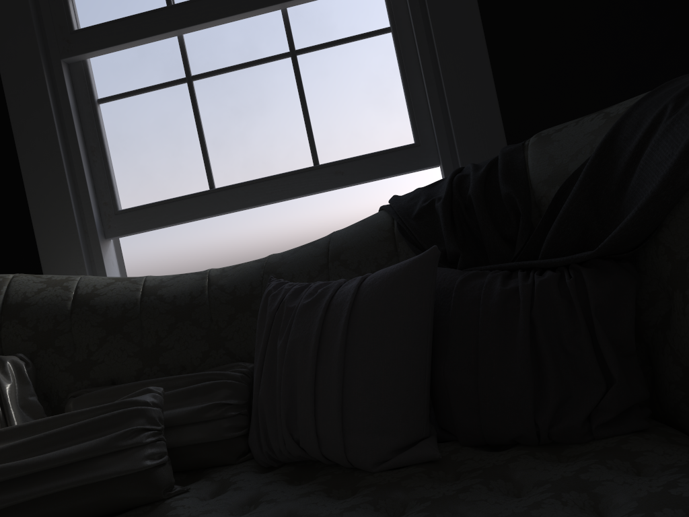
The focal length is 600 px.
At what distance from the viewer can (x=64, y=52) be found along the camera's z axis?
234 cm

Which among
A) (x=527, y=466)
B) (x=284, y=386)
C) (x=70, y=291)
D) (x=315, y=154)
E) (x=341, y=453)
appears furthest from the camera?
(x=315, y=154)

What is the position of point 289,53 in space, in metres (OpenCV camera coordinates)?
(-0.21, -0.85, 2.33)

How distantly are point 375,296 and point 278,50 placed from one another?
4.64 ft

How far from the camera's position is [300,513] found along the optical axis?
111cm

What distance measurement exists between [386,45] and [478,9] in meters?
0.36

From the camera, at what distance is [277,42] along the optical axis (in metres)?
2.34

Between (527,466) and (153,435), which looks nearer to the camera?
(527,466)

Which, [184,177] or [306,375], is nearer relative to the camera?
[306,375]

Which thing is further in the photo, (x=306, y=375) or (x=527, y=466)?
(x=306, y=375)

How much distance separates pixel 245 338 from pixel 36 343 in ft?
2.03

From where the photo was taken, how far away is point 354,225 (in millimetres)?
1816

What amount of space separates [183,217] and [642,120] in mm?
1686

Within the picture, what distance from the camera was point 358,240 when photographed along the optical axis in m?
1.73

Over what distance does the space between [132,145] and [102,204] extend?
0.27 meters

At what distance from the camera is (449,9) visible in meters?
2.17

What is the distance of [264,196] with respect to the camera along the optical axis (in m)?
2.33

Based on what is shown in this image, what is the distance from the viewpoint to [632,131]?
1.27 meters

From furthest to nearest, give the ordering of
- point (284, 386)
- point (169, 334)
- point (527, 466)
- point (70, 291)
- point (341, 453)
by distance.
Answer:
point (70, 291)
point (169, 334)
point (284, 386)
point (341, 453)
point (527, 466)

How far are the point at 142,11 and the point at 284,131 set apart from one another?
72 cm

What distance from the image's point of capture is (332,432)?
126 centimetres

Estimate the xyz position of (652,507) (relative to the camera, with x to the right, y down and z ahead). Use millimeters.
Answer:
(442, 340, 857)

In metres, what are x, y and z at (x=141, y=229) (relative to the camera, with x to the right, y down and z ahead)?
(-0.81, -0.16, 2.38)
